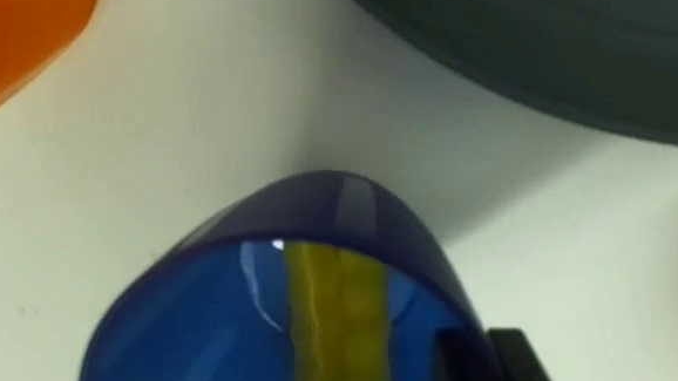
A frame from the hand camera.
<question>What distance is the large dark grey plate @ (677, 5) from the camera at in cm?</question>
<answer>~19.1 cm</answer>
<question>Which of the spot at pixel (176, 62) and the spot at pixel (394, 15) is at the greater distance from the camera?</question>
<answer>the spot at pixel (176, 62)</answer>
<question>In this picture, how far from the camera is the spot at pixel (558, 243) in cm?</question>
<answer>~23.0 cm</answer>
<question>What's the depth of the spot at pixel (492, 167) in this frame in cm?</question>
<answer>~22.8 cm</answer>
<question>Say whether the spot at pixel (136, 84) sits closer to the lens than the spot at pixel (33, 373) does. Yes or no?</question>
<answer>yes</answer>
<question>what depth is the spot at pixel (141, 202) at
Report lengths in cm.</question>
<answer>~26.4 cm</answer>
